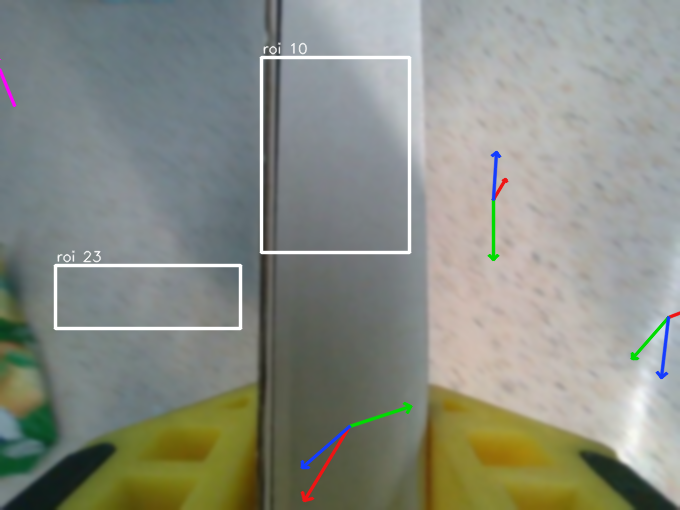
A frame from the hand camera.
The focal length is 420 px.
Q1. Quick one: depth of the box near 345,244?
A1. 67 mm

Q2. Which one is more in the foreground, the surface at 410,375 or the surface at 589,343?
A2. the surface at 410,375

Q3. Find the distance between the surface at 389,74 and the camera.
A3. 69 mm

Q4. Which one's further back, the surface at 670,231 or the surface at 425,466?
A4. the surface at 670,231

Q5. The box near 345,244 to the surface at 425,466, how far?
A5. 41 mm

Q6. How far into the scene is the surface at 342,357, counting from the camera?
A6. 67 mm

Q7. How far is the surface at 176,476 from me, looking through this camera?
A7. 58 mm

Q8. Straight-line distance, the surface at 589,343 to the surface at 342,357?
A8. 182 mm

